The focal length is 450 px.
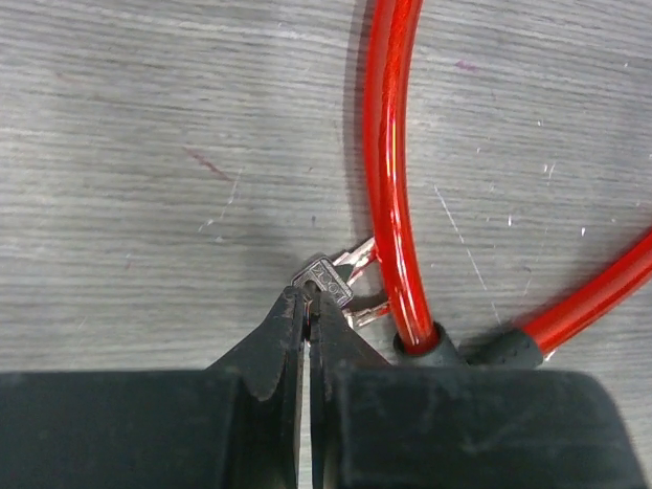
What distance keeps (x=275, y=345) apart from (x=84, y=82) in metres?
0.087

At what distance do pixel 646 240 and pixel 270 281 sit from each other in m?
0.151

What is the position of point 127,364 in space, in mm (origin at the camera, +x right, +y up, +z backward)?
(-68, -41, -151)

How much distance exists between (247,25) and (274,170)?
41mm

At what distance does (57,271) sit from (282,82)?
89mm

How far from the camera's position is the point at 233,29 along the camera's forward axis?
0.403 feet

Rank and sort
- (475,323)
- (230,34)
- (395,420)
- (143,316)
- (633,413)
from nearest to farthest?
(395,420) < (230,34) < (143,316) < (475,323) < (633,413)

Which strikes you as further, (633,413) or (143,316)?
(633,413)

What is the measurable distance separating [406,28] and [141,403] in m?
0.123

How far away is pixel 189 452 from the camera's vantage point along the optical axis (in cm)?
3.0

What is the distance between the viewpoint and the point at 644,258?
0.181m

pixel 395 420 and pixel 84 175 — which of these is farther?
pixel 84 175

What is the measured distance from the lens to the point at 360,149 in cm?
14.4

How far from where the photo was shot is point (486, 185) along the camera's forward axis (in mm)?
161

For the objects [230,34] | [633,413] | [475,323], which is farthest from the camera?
[633,413]

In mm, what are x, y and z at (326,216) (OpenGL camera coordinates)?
(0, 9, -149)

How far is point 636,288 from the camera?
0.185 metres

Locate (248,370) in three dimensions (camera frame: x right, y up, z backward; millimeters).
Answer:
(-14, -22, -80)

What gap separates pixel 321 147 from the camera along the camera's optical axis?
0.141m

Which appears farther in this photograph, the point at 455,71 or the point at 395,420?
the point at 455,71

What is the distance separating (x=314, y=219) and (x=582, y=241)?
11.0 cm

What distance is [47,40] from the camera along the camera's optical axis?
113mm

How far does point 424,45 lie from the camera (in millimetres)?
137
